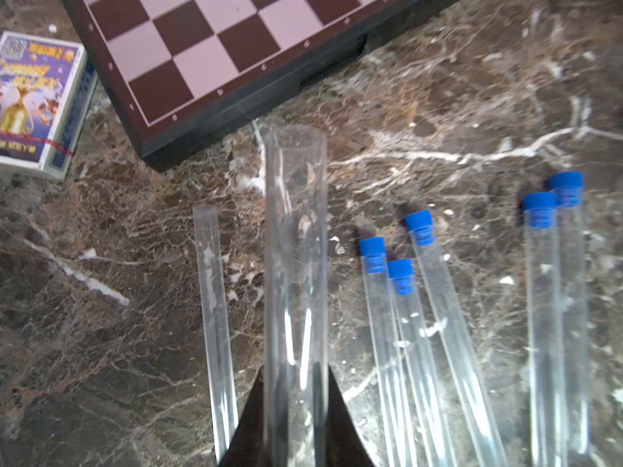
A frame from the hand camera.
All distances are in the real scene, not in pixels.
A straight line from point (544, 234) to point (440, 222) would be 69 millimetres long.
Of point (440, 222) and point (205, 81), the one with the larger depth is point (440, 222).
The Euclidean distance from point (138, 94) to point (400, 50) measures 192 millimetres.
